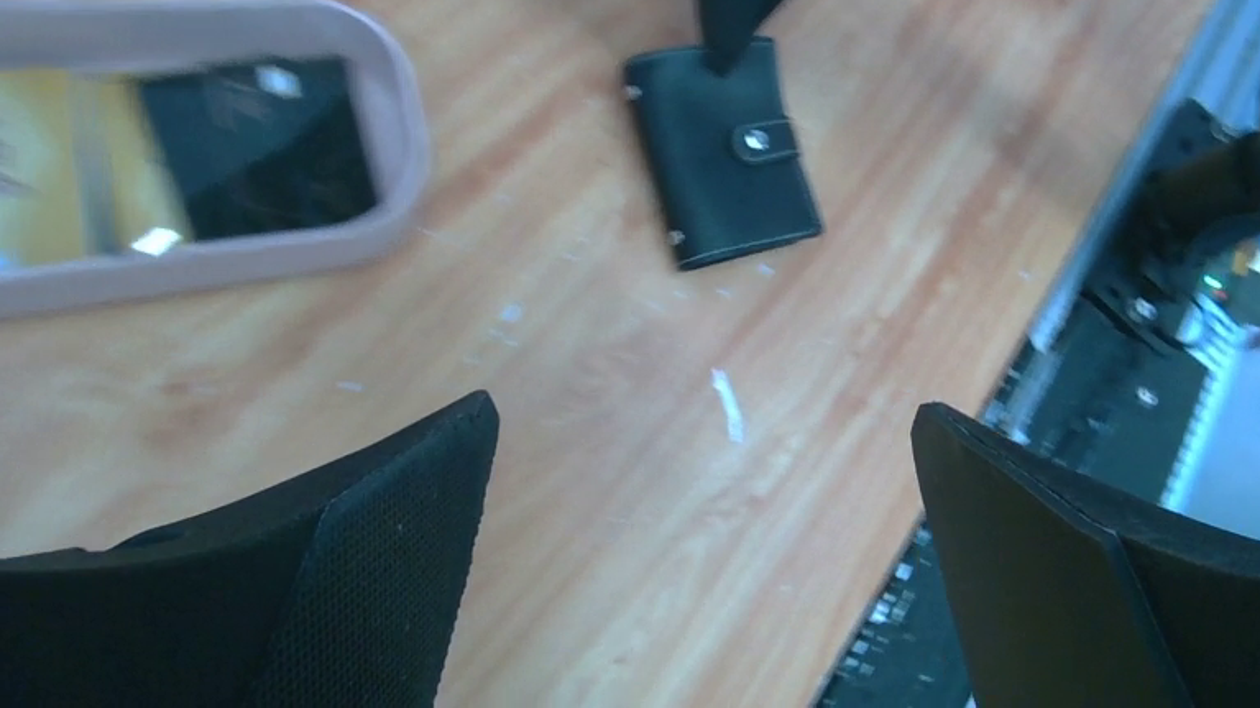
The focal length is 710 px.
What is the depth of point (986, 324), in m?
0.395
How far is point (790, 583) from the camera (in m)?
0.321
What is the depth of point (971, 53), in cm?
44.8
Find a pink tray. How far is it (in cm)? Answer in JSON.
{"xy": [151, 33], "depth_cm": 26.7}
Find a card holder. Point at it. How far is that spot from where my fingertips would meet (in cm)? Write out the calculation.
Where the fingertips would meet: pixel (705, 409), depth ≈ 14.9 cm
Card holder: pixel (718, 137), depth ≈ 34.4 cm
Ahead = object depth - fingertip depth = 34.4 - 14.9 = 19.5 cm
Right of the fingertips ≈ 0.5 cm
Down from the fingertips ≈ -10.8 cm
Total distance = √(ahead² + right² + down²) = √(19.5² + 0.5² + (-10.8)²) = 22.3 cm
